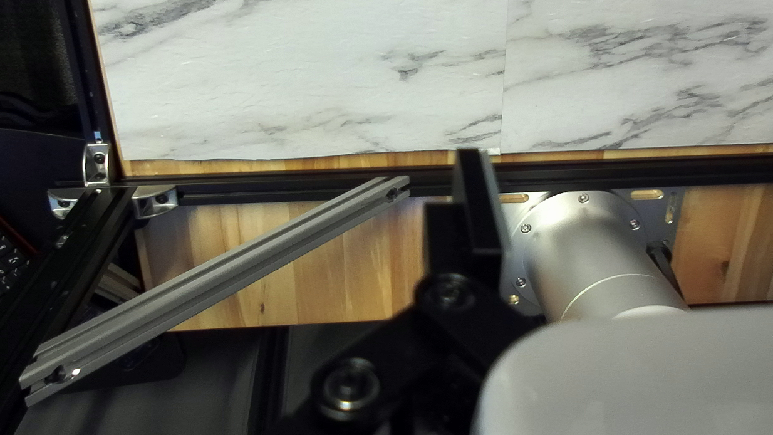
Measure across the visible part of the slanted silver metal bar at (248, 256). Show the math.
True size ≈ 28.6 cm
Opposite edges: (20, 383), (391, 178)
Apparent size = √((391 − 20)² + (383 − 178)²) = 424 px
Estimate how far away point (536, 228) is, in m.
0.562
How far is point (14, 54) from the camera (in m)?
1.353
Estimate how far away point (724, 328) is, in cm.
7.5
